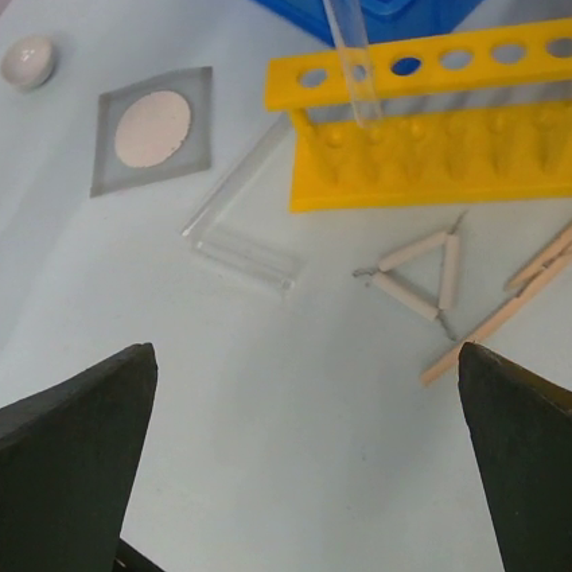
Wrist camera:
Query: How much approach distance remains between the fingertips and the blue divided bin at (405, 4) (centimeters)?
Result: 31.7
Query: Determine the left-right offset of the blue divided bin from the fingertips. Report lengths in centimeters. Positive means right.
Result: +7.1
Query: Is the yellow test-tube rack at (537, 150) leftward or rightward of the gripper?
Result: right
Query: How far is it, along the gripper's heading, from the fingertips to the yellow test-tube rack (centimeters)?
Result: 24.3
